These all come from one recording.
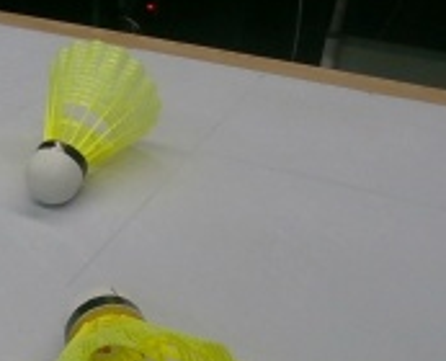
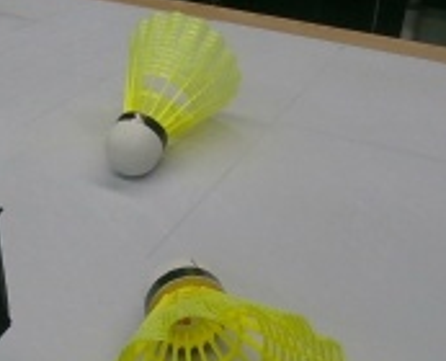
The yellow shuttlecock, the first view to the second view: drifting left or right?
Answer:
Right.
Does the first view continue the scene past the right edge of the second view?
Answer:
Yes.
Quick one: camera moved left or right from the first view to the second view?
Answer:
Left.
